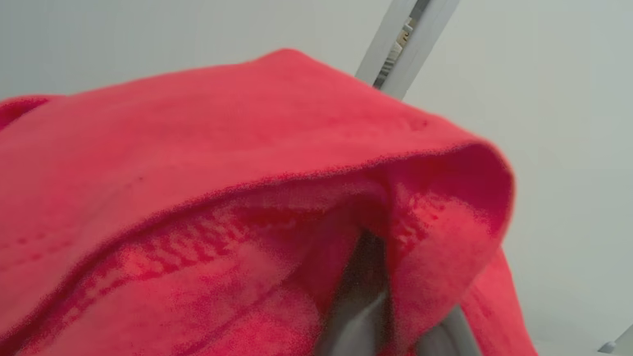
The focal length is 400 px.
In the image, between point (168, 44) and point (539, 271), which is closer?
point (168, 44)

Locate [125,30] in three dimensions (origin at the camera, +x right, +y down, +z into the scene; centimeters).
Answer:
(-24.1, -18.8, 56.5)

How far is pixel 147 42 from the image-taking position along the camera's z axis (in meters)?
0.575

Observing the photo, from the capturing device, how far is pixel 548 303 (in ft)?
3.033

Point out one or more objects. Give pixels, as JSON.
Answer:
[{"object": "bright red fabric garment", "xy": [167, 235]}]

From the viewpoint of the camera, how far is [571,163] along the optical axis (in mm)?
723

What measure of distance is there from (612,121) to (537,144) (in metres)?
0.155

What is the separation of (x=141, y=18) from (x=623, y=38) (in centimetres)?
73.4

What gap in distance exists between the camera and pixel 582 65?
62.8 cm

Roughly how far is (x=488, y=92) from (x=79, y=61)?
59.5 centimetres

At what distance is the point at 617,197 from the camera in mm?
775

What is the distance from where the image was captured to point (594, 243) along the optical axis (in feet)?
2.741

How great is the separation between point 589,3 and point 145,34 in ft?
2.133

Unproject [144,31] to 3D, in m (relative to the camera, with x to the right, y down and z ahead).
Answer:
(-0.219, -0.189, 0.567)

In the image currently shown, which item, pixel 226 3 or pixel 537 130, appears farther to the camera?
pixel 537 130

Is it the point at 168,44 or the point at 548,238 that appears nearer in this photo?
the point at 168,44

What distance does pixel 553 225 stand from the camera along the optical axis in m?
0.796

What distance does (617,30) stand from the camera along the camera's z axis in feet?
1.977
